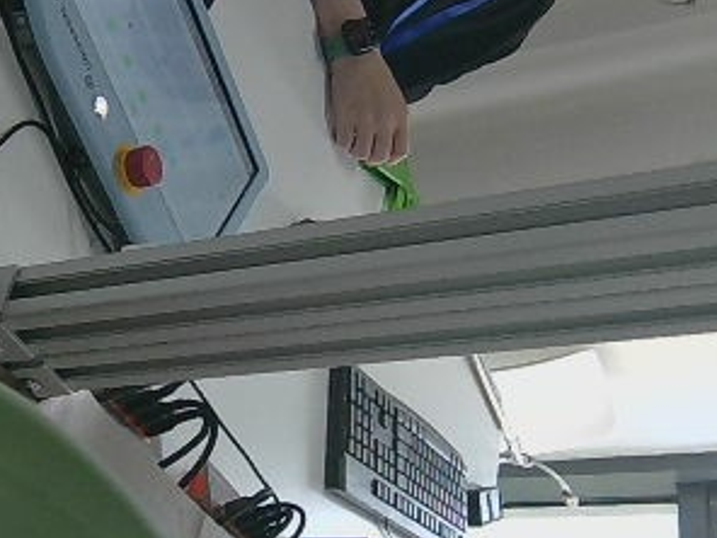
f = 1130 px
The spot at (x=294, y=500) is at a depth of 1068 millimetres.
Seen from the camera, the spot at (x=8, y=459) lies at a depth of 186 millimetres.
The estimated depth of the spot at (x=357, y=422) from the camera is 1207 millimetres.
